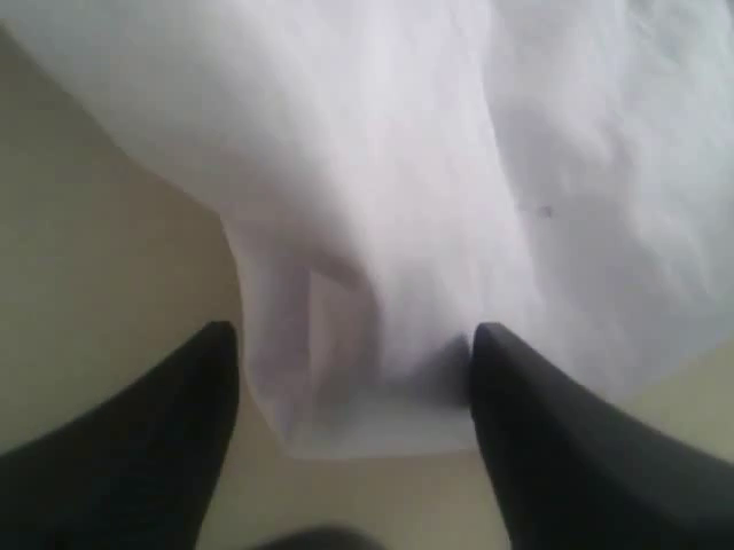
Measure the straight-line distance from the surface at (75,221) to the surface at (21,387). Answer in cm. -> 4.5 cm.
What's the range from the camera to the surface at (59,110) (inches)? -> 5.9 in.
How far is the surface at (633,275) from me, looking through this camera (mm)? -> 209 mm.
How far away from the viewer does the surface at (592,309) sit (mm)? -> 203 mm.
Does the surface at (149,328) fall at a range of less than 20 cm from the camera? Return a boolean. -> True
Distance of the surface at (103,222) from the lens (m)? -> 0.154 m.
